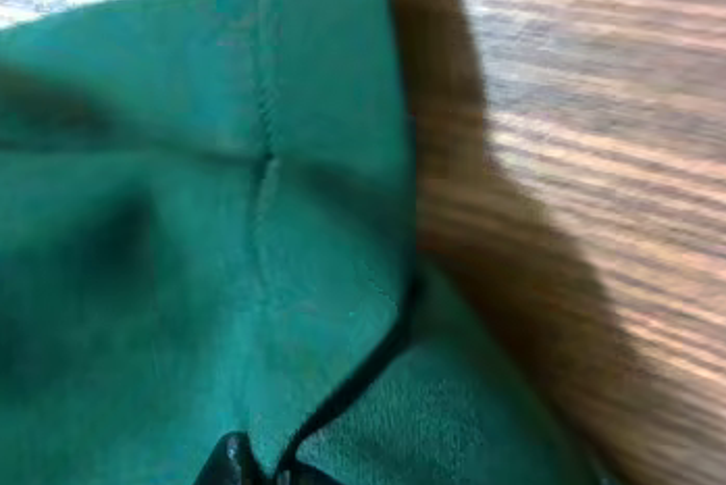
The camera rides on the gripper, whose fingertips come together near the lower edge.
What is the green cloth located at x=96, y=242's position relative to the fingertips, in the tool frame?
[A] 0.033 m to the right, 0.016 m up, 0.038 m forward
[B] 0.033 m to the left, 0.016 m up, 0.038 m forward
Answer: [B]
